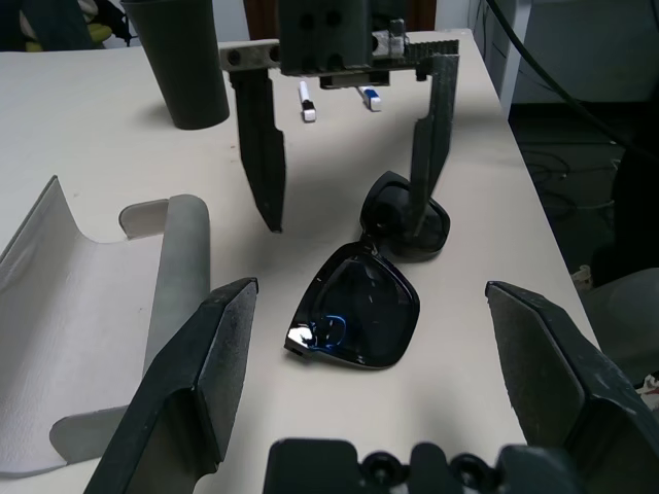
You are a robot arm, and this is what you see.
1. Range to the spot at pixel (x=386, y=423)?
155 mm
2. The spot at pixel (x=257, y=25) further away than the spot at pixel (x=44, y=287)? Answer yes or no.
Yes
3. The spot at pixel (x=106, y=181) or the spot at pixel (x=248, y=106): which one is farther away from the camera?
The spot at pixel (x=106, y=181)
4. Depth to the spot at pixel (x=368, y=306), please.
190 mm
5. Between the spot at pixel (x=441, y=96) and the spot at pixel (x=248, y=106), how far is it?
86 mm
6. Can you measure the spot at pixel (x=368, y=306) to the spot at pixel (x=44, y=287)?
172 mm
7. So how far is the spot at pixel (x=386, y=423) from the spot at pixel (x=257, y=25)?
1949 mm
